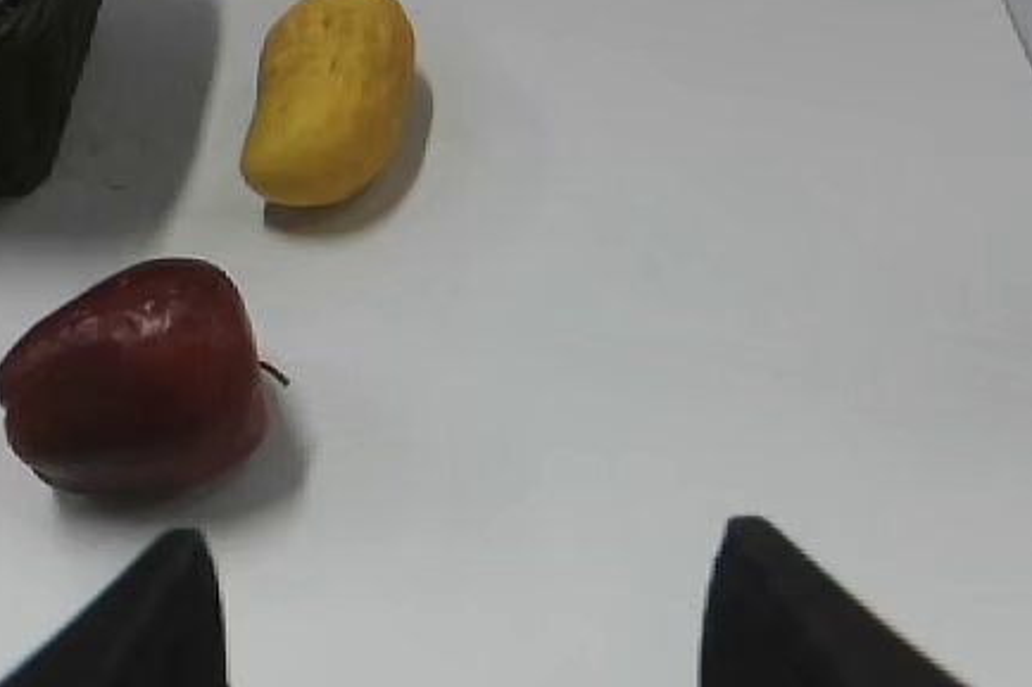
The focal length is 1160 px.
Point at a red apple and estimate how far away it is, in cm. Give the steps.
Location: (139, 379)
Edges: (13, 446), (254, 338)
Apparent size = sqrt((254 - 13)**2 + (446 - 338)**2) = 264 px
True size ~ 7.8 cm
Distance from the camera = focal length * true size / apparent size = 1160 * 7.8 / 264 = 34.3 cm
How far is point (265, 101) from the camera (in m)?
0.454
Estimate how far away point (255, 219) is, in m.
0.464
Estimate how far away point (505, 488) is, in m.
0.394
